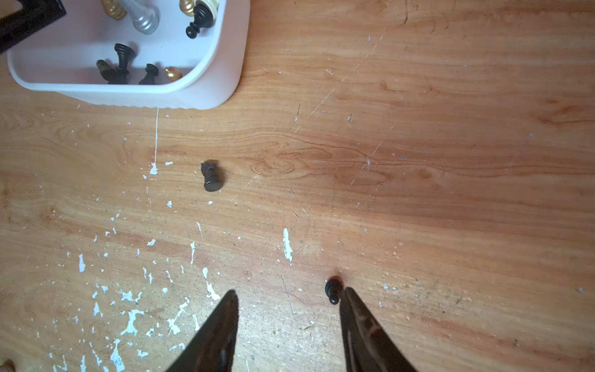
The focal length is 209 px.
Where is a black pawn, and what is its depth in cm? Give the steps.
Position in the image: (333, 290)
Edge pixels: (329, 301), (337, 276)
Span in pixels = sqrt((337 - 329)^2 + (301 - 276)^2) = 26 px
True span: about 2.3 cm
Depth = focal length * true span / span in pixels = 209 * 2.3 / 26 = 18.5 cm
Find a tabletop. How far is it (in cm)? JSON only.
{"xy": [417, 161], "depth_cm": 18.4}
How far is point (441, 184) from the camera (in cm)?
17.8
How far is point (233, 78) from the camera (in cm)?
20.8
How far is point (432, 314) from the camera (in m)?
0.170
